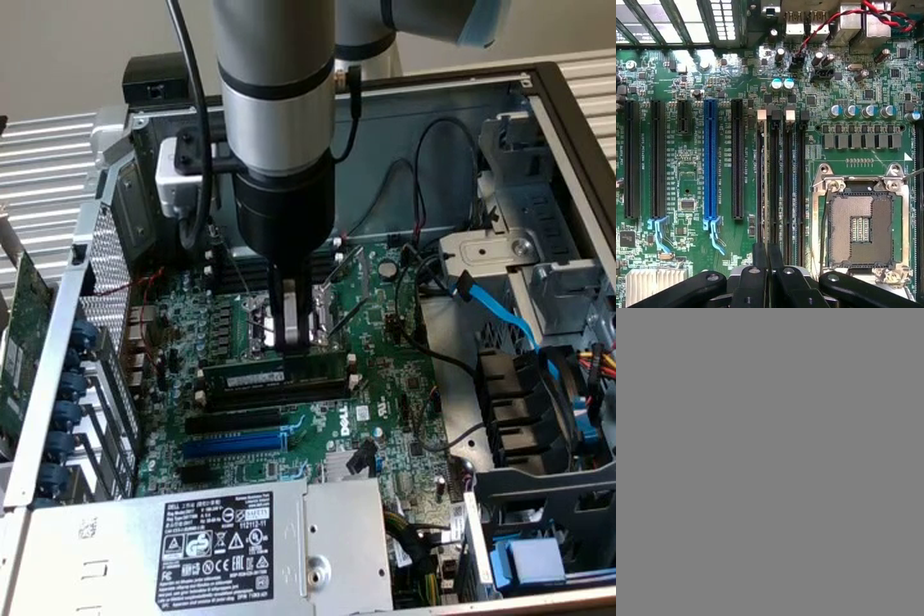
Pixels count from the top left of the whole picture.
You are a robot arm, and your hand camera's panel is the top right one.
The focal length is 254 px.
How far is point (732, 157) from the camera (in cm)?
19.5
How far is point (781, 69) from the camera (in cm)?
19.9
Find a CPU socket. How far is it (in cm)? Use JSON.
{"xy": [861, 231], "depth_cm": 19.6}
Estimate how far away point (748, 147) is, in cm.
19.8
